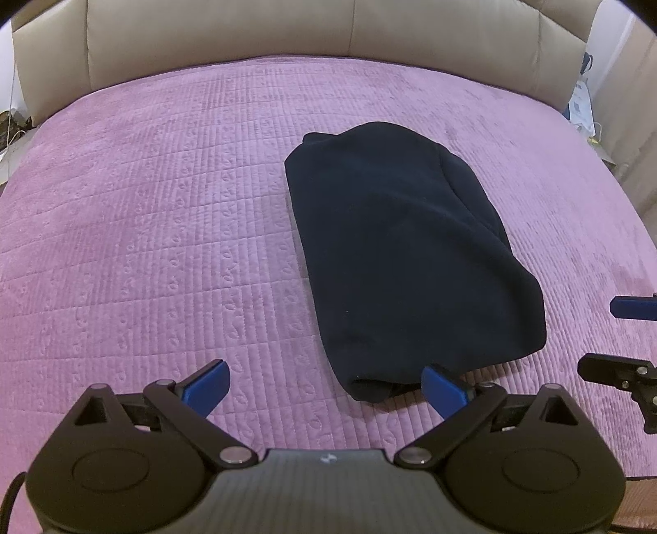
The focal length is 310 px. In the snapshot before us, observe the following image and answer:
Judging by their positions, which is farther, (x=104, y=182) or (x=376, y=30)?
(x=376, y=30)

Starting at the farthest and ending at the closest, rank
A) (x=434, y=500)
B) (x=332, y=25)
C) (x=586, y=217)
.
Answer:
1. (x=332, y=25)
2. (x=586, y=217)
3. (x=434, y=500)

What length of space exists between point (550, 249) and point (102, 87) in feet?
3.232

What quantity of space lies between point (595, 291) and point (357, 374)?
388 mm

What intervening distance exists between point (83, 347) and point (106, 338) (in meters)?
0.030

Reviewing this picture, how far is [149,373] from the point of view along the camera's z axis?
0.739ft

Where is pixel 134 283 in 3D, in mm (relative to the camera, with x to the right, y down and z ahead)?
(-198, -3, 265)

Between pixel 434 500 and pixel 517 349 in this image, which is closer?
pixel 434 500

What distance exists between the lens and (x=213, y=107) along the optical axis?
17.32 inches

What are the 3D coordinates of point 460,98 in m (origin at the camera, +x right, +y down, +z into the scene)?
(0.292, -0.429, 0.564)

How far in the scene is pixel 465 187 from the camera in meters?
0.287

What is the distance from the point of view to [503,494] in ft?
0.141

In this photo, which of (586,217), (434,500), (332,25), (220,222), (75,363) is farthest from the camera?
(332,25)

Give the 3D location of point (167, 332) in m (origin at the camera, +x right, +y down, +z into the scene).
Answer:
(-0.146, 0.041, 0.247)

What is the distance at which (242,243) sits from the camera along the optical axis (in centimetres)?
30.4

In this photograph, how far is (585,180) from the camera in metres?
0.510

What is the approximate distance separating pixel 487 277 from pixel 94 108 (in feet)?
2.582

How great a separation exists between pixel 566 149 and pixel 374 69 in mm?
534

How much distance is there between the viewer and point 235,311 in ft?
0.873

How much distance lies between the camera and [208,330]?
0.832 feet

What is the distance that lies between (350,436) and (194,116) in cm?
50.8

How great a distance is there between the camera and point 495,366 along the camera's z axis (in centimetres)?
26.2

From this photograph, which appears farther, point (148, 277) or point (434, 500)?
point (148, 277)
